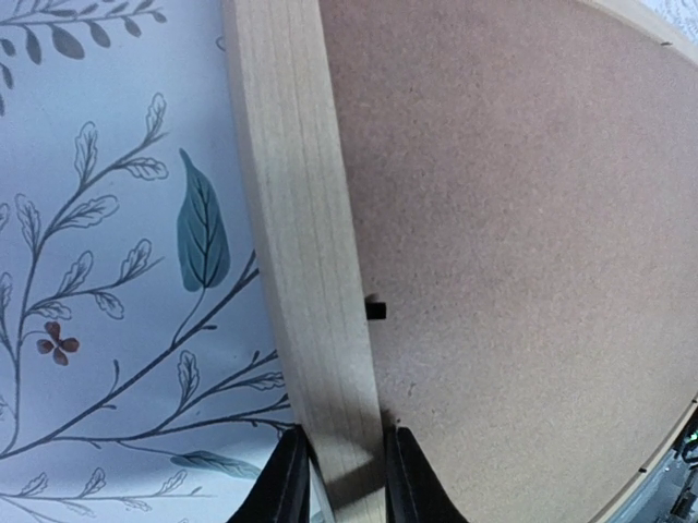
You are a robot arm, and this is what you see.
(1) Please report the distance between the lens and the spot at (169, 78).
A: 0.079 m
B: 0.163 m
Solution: A: 0.079 m
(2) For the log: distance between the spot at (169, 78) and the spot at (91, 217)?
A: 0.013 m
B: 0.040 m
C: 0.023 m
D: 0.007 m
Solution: B: 0.040 m
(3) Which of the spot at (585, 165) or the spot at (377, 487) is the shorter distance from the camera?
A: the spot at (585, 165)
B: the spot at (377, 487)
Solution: B: the spot at (377, 487)
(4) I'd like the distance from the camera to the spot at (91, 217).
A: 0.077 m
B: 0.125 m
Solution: A: 0.077 m
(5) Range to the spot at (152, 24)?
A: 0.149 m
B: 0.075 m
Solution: B: 0.075 m
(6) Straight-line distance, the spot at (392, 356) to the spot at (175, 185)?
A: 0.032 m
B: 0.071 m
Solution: B: 0.071 m
